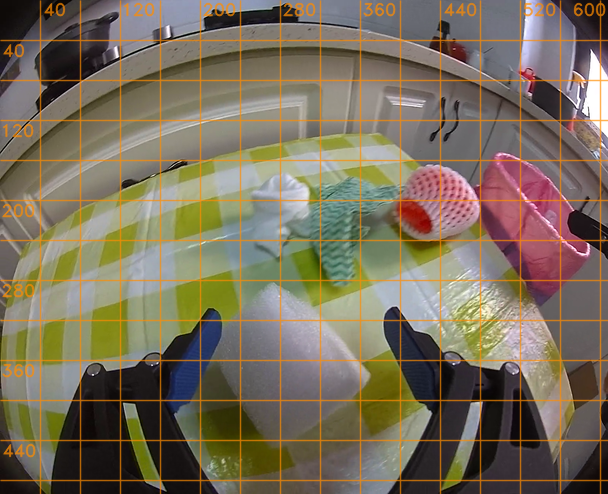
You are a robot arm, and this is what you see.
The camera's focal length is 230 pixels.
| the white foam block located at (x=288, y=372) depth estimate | 126 mm. |
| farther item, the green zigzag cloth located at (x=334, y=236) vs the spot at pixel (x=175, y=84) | The spot at pixel (x=175, y=84). |
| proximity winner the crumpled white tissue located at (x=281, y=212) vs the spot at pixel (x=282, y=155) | The crumpled white tissue located at (x=281, y=212). |
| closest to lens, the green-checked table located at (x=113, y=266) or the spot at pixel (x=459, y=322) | The spot at pixel (x=459, y=322). |
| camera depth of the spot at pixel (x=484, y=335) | 163 mm. |
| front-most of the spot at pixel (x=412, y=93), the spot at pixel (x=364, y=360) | The spot at pixel (x=364, y=360). |
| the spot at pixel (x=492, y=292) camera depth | 191 mm. |
